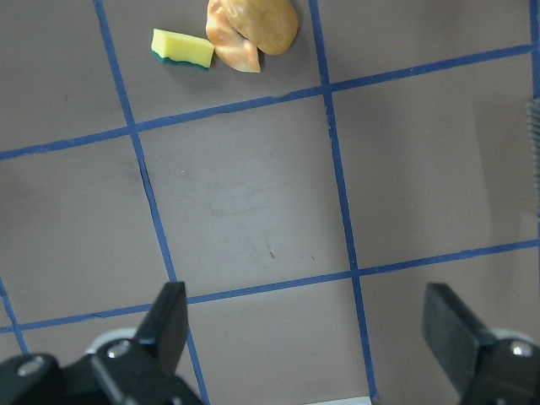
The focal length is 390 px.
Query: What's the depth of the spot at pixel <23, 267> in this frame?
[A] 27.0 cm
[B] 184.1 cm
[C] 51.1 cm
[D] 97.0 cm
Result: C
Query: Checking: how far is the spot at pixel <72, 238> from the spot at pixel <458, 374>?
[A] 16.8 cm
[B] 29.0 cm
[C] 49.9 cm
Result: C
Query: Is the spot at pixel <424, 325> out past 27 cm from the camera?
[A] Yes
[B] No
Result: B
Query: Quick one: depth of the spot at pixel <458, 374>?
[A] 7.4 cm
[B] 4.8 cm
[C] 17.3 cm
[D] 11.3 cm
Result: D
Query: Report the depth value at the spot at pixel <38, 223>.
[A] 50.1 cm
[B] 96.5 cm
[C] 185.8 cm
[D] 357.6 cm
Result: A
